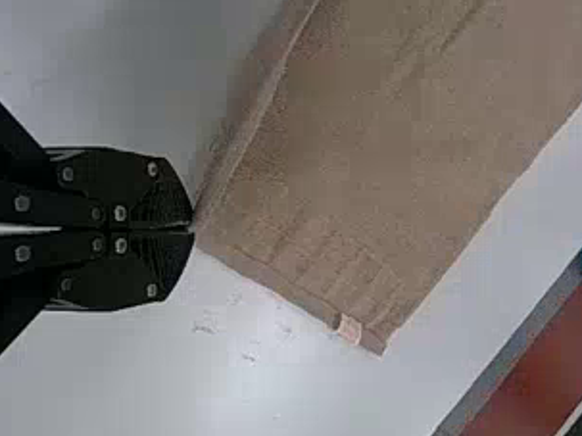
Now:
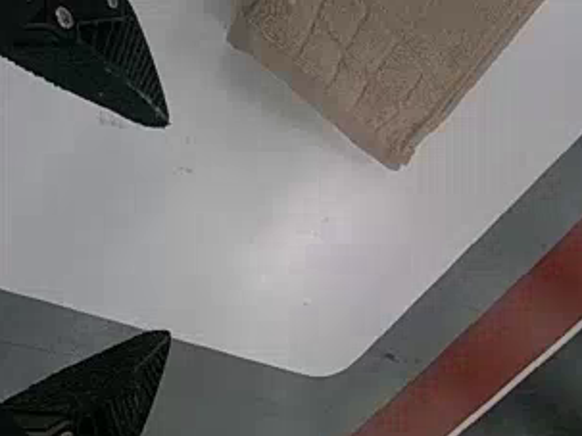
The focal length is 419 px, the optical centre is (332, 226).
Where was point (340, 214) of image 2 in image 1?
[361, 381]
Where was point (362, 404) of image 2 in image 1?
out of view
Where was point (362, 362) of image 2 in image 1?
out of view
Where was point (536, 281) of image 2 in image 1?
[504, 400]
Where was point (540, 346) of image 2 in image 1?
out of view
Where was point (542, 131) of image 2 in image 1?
[509, 302]
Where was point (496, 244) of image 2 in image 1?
hidden
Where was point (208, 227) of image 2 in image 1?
[258, 402]
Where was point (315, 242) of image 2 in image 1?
[340, 406]
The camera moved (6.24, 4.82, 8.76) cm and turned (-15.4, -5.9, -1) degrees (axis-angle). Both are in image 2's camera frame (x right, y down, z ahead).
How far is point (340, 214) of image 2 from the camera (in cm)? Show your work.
Match in image 1: (361, 381)
Lens distortion: small
Without the rotation = (361, 381) rotated by (15.4, 5.9, 1) degrees = (400, 264)
Disparity in x = 400 - 340 = 60 px
Pixels from centre = 400 - 332 = 68 px
Depth = (focal length × move right - pixels from centre × move ahead) / disparity = (419 × 6.24 - 68 × 8.76) / 60 = (2614.56 - 595.68) / 60 = 2018.88 / 60 = 33.6 cm
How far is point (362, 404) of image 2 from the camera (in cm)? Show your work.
Match in image 1: out of view, so can't triangulate
Estimated depth ≈ 213.0 cm
